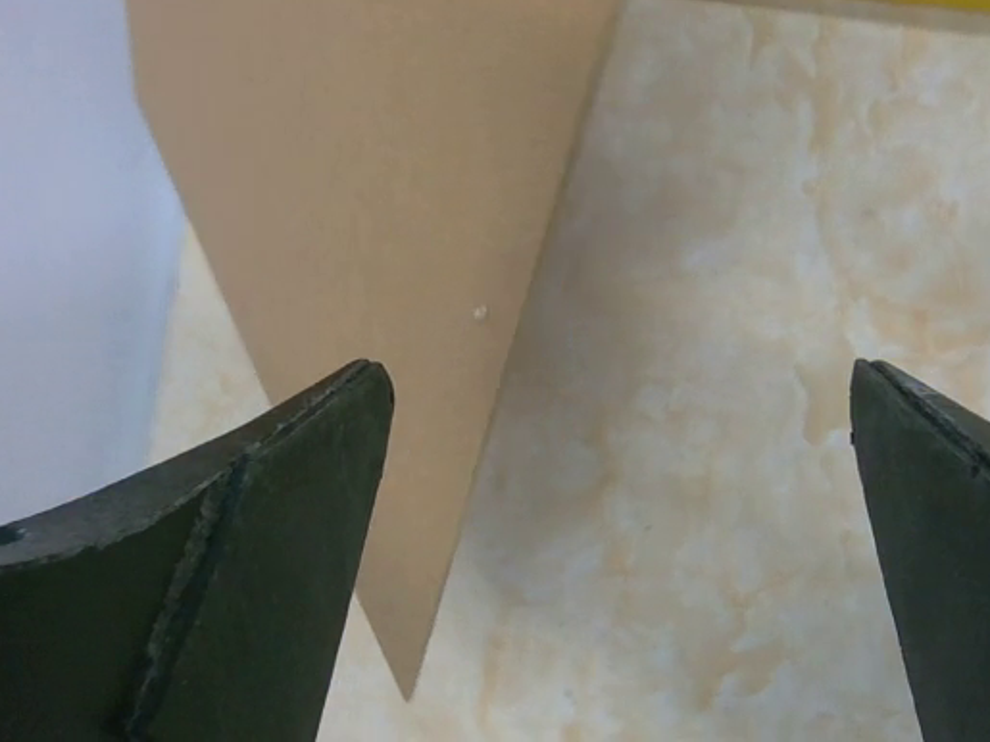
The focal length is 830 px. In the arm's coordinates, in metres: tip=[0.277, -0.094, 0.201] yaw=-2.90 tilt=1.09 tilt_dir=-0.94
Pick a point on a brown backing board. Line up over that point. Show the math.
Brown backing board: at (400, 83)
Going straight down, the gripper lands at: (918, 375)
Offset right in the image ≈ -0.070 m
Offset up in the image ≈ 0.072 m
Image right, in the arm's axes = (cos(yaw), sin(yaw)) = (cos(-2.90), sin(-2.90)) = (-0.971, -0.239)
Image up, in the arm's axes = (-sin(yaw), cos(yaw)) = (0.239, -0.971)
Move = offset right × image right + offset up × image up = -0.070 × (-0.971, -0.239) + 0.072 × (0.239, -0.971) = (0.085, -0.053) m
Goal = tip + move = (0.277, -0.094) + (0.085, -0.053) = (0.362, -0.147) m
Distance to move = √(0.085² + (-0.053)²) = 0.100 m
Lined up already (within 0.02 m)? 0.100 ≥ 0.02, so no
